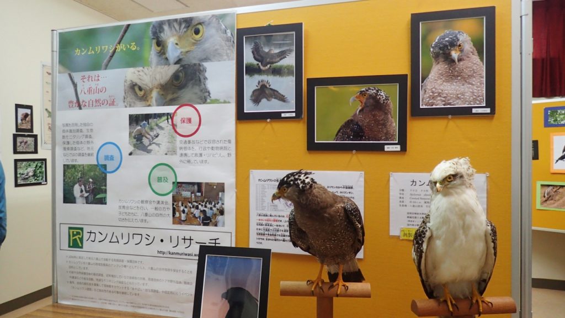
what's the real distance the informational placard at pixel (280, 210) to the framed bird photo with black frame at pixel (453, 62)
Answer in metres. Just the number.
0.82
Depth reading at the informational placard at pixel (280, 210)? Answer in metres. Just the number.
1.61
Tell me the distance from the viewpoint to the framed bird photo with black frame at pixel (453, 62). Answer in metres. Just the number.
1.45
How far into the scene is the point at (132, 153), counting from the camera? Answer in metres. Just the number.
1.77
depth from camera for the point at (492, 91)
Answer in metres. Just the number.
1.43
